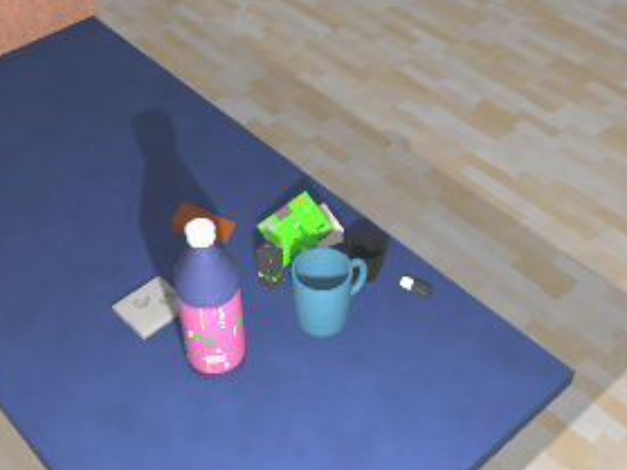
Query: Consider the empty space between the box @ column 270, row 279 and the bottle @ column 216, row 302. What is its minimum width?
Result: about 85 mm
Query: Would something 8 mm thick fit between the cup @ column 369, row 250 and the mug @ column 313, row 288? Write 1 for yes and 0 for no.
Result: 1
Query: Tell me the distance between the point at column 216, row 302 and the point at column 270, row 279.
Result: about 186 mm
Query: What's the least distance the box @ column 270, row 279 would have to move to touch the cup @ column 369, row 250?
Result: about 81 mm
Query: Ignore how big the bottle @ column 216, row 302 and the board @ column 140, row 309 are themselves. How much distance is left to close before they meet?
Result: about 47 mm
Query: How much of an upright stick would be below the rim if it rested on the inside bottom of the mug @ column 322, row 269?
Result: about 84 mm
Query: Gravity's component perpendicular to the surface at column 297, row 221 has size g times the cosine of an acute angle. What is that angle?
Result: about 24 deg
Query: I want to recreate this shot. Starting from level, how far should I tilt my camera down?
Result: about 46 deg
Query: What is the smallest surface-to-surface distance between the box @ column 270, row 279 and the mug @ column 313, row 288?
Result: about 39 mm
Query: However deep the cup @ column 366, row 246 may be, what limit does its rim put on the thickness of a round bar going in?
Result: about 44 mm
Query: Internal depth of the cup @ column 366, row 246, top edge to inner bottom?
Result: about 44 mm
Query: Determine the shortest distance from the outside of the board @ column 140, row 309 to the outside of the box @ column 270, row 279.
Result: about 93 mm
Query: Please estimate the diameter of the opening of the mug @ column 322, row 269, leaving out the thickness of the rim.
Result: about 66 mm
